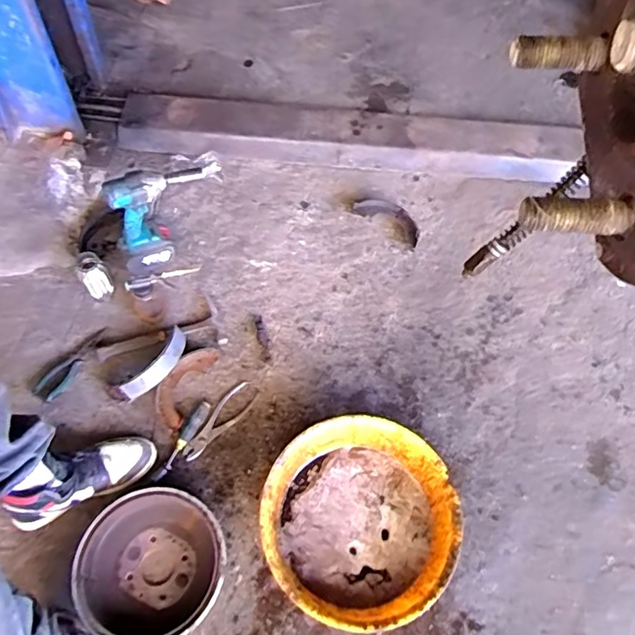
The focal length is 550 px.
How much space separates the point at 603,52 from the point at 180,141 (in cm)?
147.1

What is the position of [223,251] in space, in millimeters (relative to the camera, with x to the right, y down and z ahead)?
(-237, -169, 1386)

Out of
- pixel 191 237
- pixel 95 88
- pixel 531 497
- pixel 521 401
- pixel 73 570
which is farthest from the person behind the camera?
pixel 95 88

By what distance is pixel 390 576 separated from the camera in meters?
0.988

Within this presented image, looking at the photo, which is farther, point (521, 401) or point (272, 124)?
point (272, 124)

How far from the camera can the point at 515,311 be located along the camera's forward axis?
134.7 cm

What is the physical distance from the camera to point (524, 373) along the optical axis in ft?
4.132

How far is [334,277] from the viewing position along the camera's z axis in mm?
1363

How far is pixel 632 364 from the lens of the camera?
128.0cm

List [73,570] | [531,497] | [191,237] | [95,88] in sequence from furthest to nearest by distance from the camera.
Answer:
1. [95,88]
2. [191,237]
3. [531,497]
4. [73,570]

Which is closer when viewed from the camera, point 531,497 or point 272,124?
point 531,497

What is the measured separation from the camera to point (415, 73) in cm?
178.8

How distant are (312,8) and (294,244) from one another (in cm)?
109.2

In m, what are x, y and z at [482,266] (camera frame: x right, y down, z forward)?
(0.077, -0.024, 0.252)

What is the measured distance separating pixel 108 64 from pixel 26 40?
15.60 inches

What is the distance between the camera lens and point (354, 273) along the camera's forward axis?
137.2cm

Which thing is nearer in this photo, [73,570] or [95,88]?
[73,570]

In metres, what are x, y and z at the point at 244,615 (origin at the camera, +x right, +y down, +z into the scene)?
(-0.127, 0.524, 0.968)

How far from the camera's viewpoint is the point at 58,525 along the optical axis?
0.996 m

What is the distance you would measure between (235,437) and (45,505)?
1.196 ft

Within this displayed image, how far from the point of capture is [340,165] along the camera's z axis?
156.7cm

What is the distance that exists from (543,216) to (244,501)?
1.006 meters

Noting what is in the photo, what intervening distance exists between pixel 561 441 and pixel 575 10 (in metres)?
1.728
